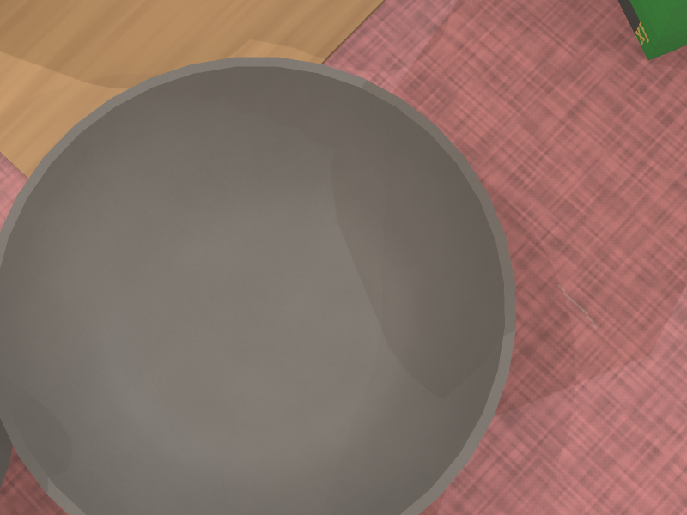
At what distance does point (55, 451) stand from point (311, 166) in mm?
111

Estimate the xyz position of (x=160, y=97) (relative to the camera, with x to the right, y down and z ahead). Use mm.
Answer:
(-53, -46, 349)

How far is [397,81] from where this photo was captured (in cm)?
38.1

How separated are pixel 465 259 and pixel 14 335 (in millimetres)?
128

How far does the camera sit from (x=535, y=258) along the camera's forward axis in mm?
364

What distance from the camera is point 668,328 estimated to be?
357 millimetres

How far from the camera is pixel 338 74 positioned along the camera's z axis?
0.344 meters

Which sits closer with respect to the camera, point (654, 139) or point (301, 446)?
point (301, 446)

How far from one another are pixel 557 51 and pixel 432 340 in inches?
4.12

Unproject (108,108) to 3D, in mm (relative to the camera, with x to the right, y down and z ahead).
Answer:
(-67, -43, 344)

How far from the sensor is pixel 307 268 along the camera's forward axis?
0.360 metres

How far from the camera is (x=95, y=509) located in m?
0.319

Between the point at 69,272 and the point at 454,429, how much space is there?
0.396 ft

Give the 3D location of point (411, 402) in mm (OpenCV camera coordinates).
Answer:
(19, 41, 342)

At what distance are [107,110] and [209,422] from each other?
0.310 ft

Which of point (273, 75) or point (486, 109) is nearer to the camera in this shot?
point (273, 75)

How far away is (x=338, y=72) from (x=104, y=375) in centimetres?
11.1

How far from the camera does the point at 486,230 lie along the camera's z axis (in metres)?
0.332

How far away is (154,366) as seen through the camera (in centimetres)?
35.4

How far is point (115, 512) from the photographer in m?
0.322
